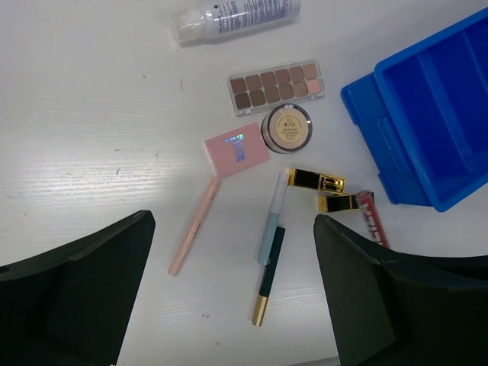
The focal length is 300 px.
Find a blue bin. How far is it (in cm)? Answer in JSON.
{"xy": [419, 110], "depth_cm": 42.2}
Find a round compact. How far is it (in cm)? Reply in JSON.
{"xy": [287, 126], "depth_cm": 38.1}
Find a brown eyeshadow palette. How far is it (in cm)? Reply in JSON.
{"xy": [260, 91], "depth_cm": 39.4}
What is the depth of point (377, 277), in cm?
8.0
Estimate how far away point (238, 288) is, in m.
0.390
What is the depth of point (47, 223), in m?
0.339
